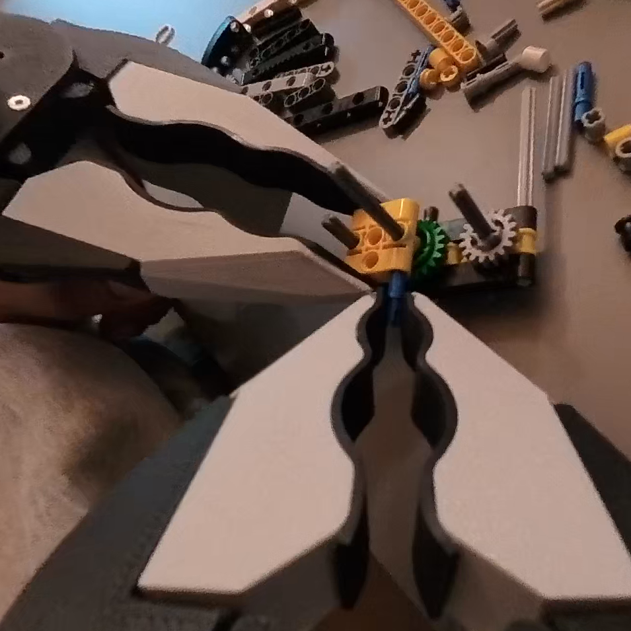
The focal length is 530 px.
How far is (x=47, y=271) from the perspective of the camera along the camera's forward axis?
157 millimetres

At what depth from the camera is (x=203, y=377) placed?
238mm

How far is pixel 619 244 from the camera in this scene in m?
0.146

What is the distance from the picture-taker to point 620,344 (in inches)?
5.34

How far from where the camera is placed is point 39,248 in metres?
0.156

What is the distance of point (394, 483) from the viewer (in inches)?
6.34

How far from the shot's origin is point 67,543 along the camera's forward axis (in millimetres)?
74

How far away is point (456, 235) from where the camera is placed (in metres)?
0.175
